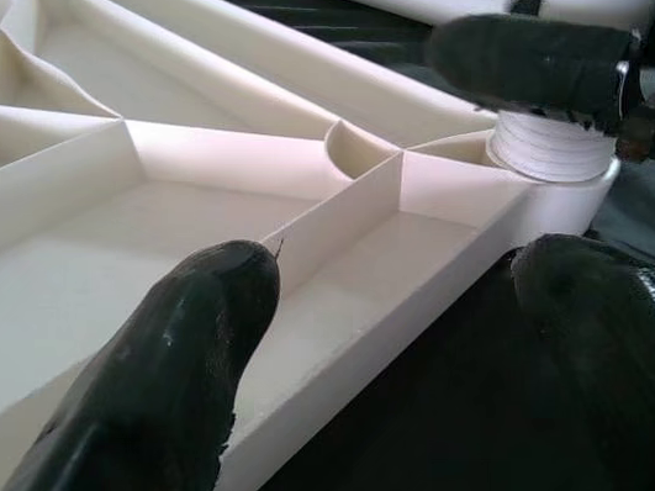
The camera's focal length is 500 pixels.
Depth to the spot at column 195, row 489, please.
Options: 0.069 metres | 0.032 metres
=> 0.069 metres
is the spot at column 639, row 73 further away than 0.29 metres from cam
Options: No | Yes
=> No
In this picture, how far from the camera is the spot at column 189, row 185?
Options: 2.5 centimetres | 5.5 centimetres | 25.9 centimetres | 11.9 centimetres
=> 25.9 centimetres
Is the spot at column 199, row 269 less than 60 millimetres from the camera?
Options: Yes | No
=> No
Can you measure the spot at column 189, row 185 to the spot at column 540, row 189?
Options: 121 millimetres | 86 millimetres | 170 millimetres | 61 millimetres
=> 170 millimetres
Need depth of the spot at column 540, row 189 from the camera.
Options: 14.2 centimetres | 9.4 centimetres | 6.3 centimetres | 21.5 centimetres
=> 21.5 centimetres
